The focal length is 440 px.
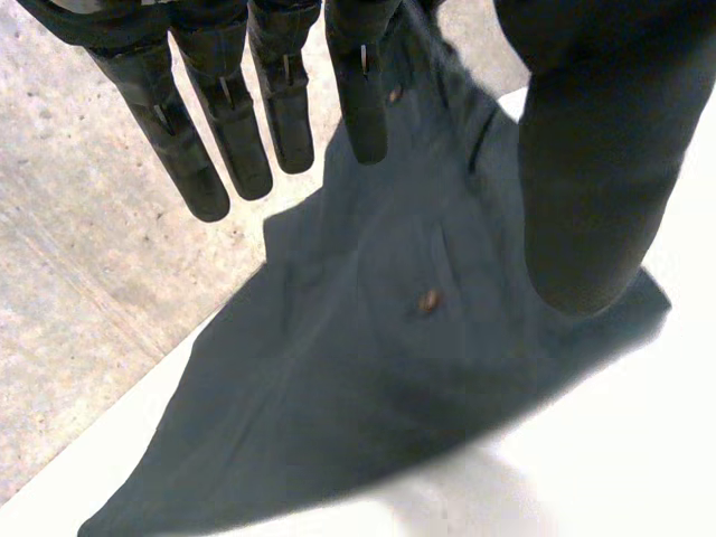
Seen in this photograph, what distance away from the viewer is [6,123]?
55.0cm

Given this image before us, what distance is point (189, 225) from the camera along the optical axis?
0.68m

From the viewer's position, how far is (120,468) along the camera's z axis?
0.44 meters

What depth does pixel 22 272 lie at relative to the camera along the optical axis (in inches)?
22.02

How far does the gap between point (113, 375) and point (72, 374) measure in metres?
0.05

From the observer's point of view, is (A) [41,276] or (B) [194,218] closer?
(A) [41,276]

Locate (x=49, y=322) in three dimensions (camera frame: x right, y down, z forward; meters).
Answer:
(-0.409, 0.067, 0.576)

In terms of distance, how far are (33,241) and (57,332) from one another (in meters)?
0.12

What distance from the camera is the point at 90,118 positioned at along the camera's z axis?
23.72 inches

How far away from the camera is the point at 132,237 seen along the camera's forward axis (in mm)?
634

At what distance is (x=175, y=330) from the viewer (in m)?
0.67

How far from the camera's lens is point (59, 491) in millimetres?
481

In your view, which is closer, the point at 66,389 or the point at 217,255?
the point at 66,389

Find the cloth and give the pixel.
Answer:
(369,382)

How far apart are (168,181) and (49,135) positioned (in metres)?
0.15

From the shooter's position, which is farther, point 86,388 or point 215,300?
point 215,300

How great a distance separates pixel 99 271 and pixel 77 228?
63 millimetres

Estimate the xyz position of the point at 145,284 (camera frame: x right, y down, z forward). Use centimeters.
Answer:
(-31.4, 1.8, 64.4)
